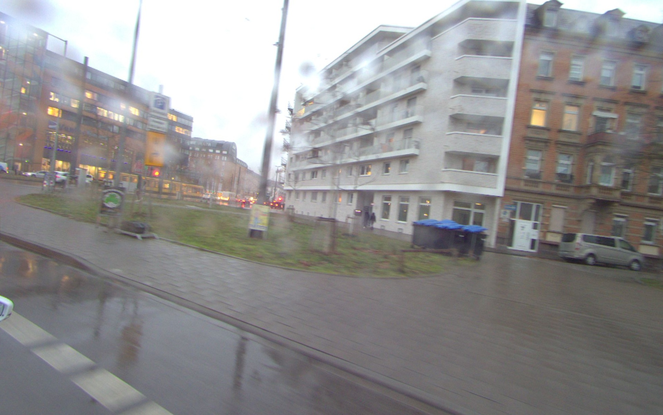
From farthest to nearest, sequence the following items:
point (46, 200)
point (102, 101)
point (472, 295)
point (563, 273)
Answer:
point (46, 200) → point (563, 273) → point (102, 101) → point (472, 295)

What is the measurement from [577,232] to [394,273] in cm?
2397

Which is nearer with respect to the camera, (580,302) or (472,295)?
(472,295)

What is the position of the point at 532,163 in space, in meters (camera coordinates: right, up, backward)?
(17.20, 4.38, -29.29)

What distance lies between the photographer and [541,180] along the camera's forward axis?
83.9 feet

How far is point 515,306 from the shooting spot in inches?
262

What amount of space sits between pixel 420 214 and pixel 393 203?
3695 mm

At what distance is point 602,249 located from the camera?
21.9m

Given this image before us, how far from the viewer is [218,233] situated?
40.9ft

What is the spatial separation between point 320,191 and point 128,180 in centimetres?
3978

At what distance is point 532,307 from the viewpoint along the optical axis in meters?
6.80

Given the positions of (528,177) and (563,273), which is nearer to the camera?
(563,273)

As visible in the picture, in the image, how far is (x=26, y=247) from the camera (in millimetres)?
7110

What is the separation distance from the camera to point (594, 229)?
26.1 meters

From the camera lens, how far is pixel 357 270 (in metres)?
8.67

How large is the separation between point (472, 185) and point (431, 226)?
38.0 ft

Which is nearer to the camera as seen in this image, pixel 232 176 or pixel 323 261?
pixel 323 261

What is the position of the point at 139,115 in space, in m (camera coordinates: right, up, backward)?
(-5.06, 2.54, -8.91)

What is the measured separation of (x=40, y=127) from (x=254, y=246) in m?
91.8

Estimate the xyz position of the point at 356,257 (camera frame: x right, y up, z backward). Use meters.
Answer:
(0.74, -1.21, -10.58)

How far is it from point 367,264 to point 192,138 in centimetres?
600

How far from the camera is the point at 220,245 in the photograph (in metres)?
9.83

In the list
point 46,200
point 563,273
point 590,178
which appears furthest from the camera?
point 590,178
